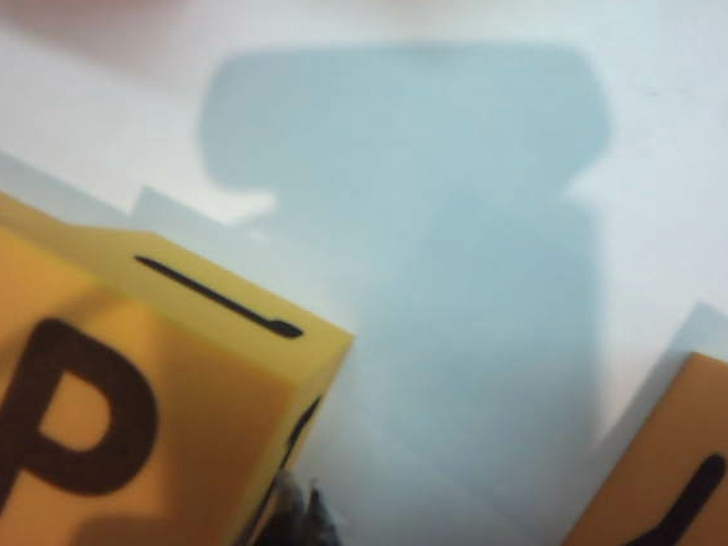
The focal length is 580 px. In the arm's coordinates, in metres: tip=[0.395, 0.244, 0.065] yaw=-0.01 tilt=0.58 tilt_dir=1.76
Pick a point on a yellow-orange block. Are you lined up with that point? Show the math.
Yellow-orange block: pixel (96, 422)
Going straight down, the gripper lands at: (335, 455)
Offset right in the picture ≈ -0.022 m
Offset up in the picture ≈ 0.017 m
Picture right, in the arm's axes = (cos(yaw), sin(yaw)) = (cos(-0.01), sin(-0.01)) = (1.000, -0.010)
Picture up, in the arm's axes = (-sin(yaw), cos(yaw)) = (0.010, 1.000)
Move = offset right · picture right + offset up · picture up = -0.022 · (1.000, -0.010) + 0.017 · (0.010, 1.000) = (-0.022, 0.017) m
Target = tip + move = (0.395, 0.244) + (-0.022, 0.017) = (0.373, 0.261) m
Length of the move = √((-0.022)² + 0.017²) = 0.028 m
Lined up (within 0.02 m)? 0.028 ≥ 0.02, so no
